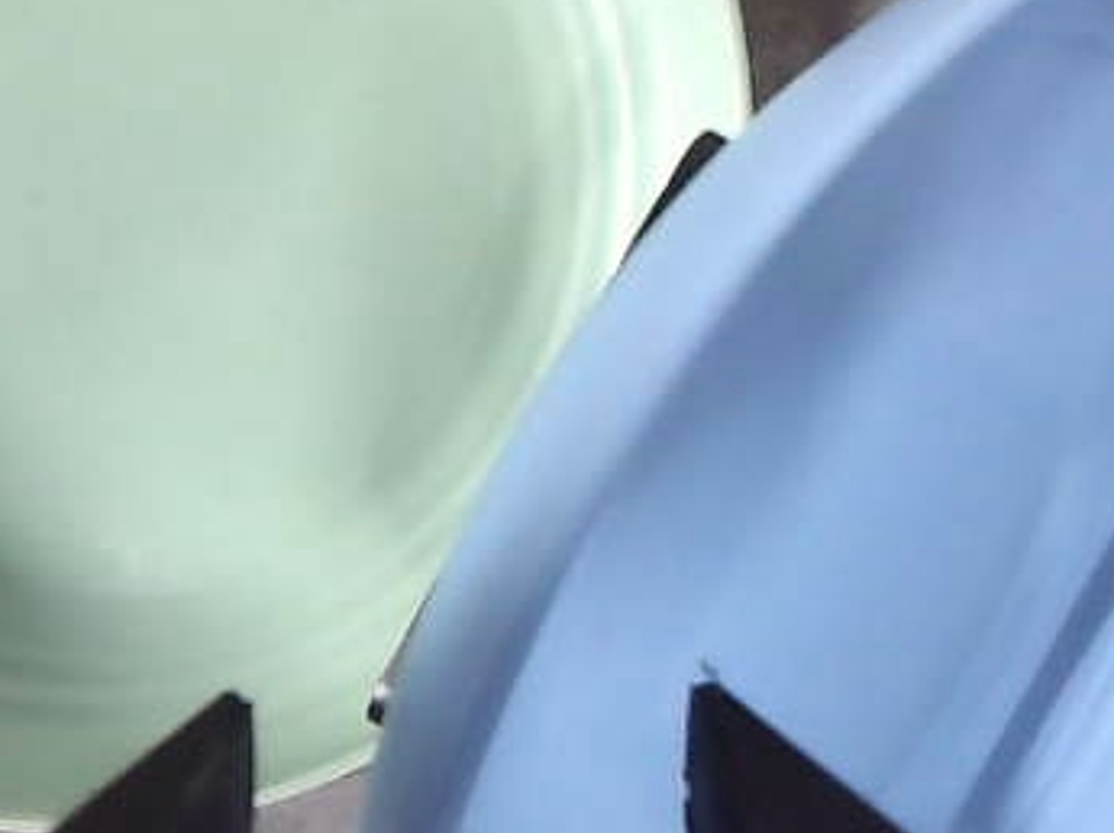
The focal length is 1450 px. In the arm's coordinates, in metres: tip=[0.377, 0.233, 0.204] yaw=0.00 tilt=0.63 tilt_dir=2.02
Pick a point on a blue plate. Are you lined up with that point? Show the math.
Blue plate: at (970, 434)
Going straight down, the gripper lands at: (473, 739)
Error right in the image: about 0.045 m
Error up in the image: about 0.038 m
Image right, in the arm's axes = (cos(yaw), sin(yaw)) = (cos(0.00), sin(0.00)) = (1.000, 0.000)
Image up, in the arm's axes = (-sin(yaw), cos(yaw)) = (0.000, 1.000)
Move = error right * image right + error up * image up = 0.045 * (1.000, 0.000) + 0.038 * (0.000, 1.000) = (0.045, 0.038) m
New position = tip + move = (0.377, 0.233) + (0.045, 0.038) = (0.422, 0.271) m
Length of the move = sqrt(0.045^2 + 0.038^2) = 0.059 m
Lined up (within 0.02 m)? 0.059 >= 0.02, so no
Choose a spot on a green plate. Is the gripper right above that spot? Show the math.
Green plate: at (82, 85)
Going straight down, the gripper lands at: (473, 739)
Error right in the image: about -0.083 m
Error up in the image: about 0.093 m
Image right, in the arm's axes = (cos(yaw), sin(yaw)) = (cos(0.00), sin(0.00)) = (1.000, 0.000)
Image up, in the arm's axes = (-sin(yaw), cos(yaw)) = (0.000, 1.000)
Move = error right * image right + error up * image up = -0.083 * (1.000, 0.000) + 0.093 * (0.000, 1.000) = (-0.083, 0.093) m
New position = tip + move = (0.377, 0.233) + (-0.083, 0.093) = (0.294, 0.326) m
Length of the move = sqrt((-0.083)^2 + 0.093^2) = 0.125 m
Lined up (within 0.02 m)? 0.125 >= 0.02, so no
